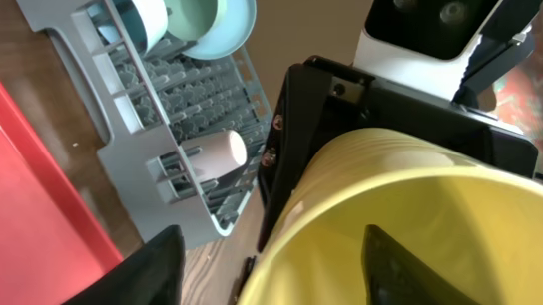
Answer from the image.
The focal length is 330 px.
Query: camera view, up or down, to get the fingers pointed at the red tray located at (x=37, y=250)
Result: Down
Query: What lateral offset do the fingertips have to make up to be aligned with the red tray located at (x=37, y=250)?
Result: Left 21.3 centimeters
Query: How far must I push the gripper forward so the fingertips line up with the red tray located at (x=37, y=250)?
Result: 13.7 centimeters
